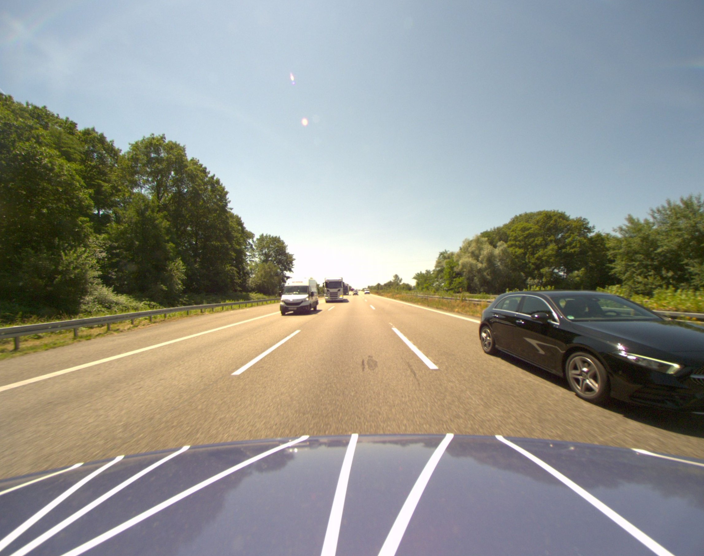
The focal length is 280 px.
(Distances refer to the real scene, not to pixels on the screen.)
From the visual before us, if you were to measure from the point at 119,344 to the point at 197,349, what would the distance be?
3.80 m

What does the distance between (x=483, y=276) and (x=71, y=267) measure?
255 ft

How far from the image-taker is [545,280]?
70.7m

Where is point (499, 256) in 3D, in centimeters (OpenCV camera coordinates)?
(3865, -544, 7383)

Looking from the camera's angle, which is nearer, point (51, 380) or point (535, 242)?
point (51, 380)

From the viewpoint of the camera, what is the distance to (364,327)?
12264mm

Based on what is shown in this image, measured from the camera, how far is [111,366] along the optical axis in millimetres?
6689

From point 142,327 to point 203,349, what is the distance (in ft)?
28.2

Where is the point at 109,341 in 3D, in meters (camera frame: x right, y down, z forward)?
(-9.15, 2.44, 10.58)

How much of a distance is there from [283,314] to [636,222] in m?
41.5

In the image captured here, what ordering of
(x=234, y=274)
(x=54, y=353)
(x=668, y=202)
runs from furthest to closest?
(x=234, y=274) → (x=668, y=202) → (x=54, y=353)

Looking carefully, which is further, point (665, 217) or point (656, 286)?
point (665, 217)

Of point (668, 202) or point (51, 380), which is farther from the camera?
point (668, 202)

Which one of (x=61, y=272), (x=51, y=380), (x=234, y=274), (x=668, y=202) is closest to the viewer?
(x=51, y=380)

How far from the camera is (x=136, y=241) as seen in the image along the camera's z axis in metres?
39.4

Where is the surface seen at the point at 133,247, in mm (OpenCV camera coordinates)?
(-28362, -3851, 37064)

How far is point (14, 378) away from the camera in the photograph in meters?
6.03

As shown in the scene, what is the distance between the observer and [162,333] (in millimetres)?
12303

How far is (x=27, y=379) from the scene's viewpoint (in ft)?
19.1

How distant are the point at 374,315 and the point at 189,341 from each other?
1100 cm

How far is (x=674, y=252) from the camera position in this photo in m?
28.3

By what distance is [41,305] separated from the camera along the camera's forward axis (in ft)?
68.3

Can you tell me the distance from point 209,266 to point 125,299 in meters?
26.3
